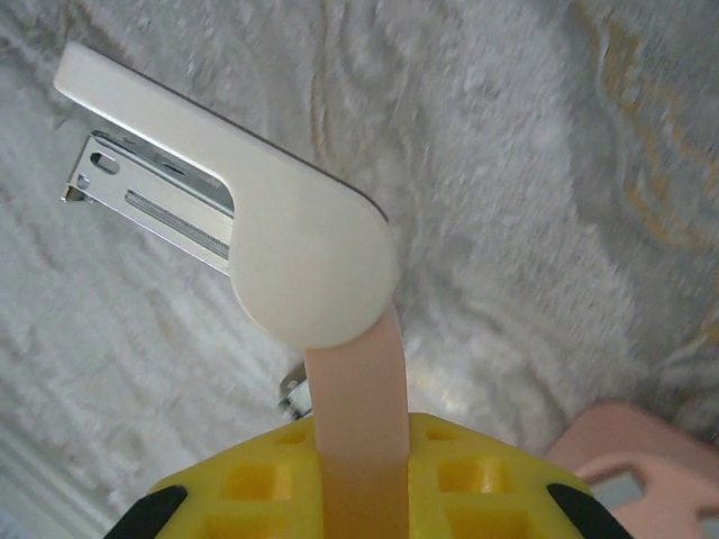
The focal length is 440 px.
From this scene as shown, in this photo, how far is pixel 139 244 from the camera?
248 millimetres

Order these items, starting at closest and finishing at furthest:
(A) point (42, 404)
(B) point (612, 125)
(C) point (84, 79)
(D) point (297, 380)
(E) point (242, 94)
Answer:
(C) point (84, 79) → (B) point (612, 125) → (E) point (242, 94) → (D) point (297, 380) → (A) point (42, 404)

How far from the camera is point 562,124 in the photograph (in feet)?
0.527

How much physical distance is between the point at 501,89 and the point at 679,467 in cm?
14.5

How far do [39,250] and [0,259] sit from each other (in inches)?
1.65

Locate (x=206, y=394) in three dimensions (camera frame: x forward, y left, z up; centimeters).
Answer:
(26.4, 9.3, -7.5)

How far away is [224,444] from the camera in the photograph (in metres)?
0.270

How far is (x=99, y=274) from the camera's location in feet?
0.874

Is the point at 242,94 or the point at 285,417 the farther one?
the point at 285,417

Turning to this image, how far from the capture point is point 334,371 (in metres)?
0.070

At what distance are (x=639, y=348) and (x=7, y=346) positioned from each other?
40.1cm

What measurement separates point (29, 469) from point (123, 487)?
0.106 m

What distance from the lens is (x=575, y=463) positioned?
15.6cm

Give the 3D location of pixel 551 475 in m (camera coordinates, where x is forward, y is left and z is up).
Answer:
(0.065, -0.028, -0.031)

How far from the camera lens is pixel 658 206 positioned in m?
0.157

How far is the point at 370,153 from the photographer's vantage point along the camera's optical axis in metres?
0.188

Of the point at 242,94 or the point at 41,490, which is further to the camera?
the point at 41,490

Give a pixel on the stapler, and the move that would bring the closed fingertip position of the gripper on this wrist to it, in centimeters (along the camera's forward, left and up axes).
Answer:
(303,248), offset (-2.9, 0.9, 3.9)
